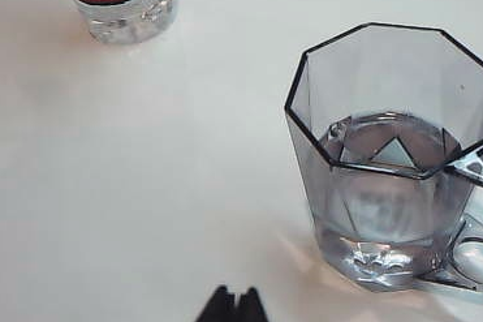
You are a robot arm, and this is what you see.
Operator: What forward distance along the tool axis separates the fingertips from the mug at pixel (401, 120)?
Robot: 16.5 cm
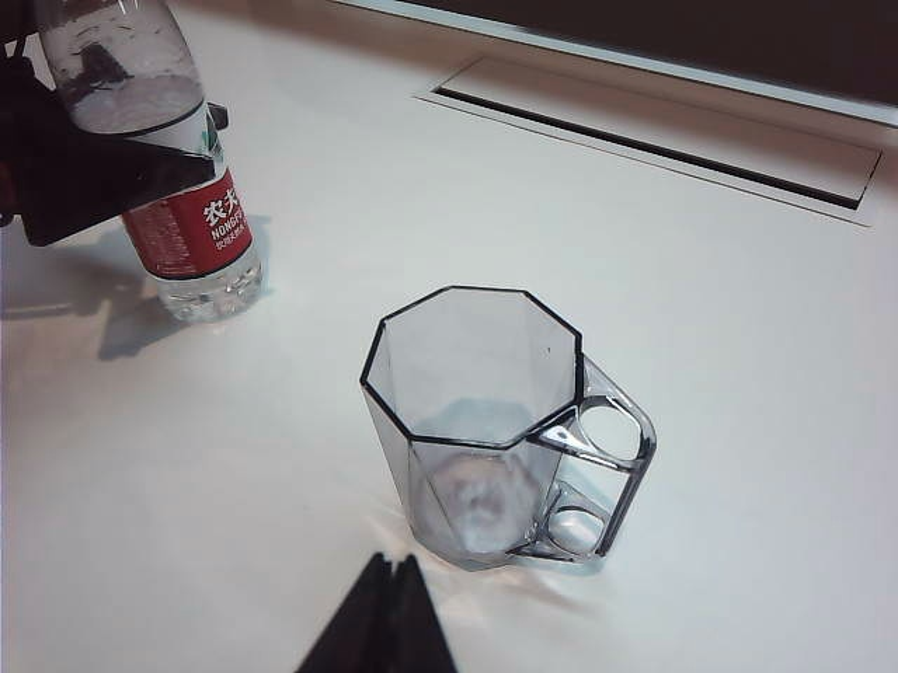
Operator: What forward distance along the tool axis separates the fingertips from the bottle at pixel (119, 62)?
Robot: 25.0 cm
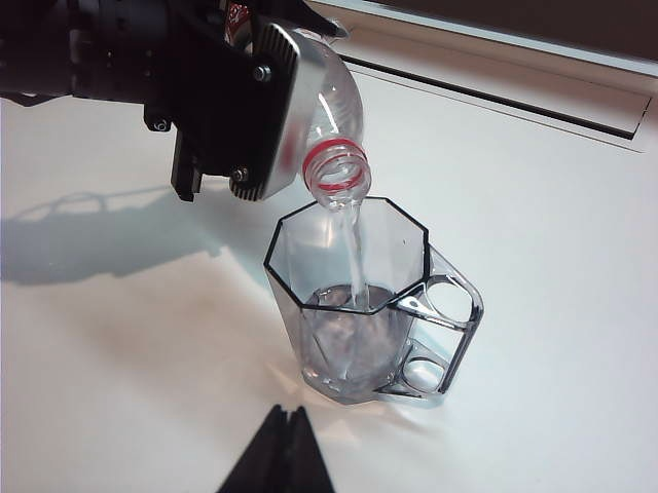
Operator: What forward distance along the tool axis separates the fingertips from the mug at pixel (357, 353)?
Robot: 10.7 cm
